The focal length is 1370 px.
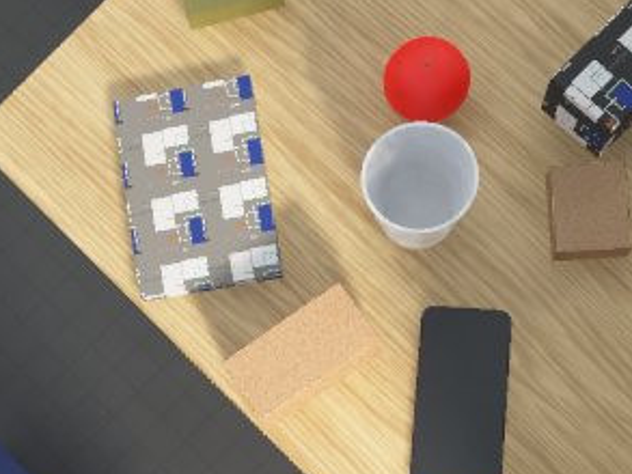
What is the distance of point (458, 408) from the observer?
3.738 ft

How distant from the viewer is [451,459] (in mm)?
1129

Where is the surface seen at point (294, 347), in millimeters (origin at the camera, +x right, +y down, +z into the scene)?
(-17, 88, 1094)

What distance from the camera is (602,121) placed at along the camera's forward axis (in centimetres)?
112.5

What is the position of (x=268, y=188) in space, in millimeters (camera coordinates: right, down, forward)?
(-41, -41, 1185)

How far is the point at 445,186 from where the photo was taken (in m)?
1.179

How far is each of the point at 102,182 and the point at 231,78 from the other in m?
0.145

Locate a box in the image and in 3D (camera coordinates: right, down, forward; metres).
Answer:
(303, 356), at (-0.010, 0.095, 1.092)

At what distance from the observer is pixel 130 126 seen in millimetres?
1205

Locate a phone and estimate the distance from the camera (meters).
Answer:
[460, 399], 1.141 meters

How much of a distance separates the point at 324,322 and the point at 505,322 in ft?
0.520

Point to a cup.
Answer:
[419,182]

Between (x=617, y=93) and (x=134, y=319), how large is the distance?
3.549 feet

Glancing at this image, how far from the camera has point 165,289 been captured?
3.831ft

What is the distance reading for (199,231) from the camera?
3.866ft

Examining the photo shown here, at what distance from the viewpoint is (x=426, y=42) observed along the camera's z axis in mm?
1164
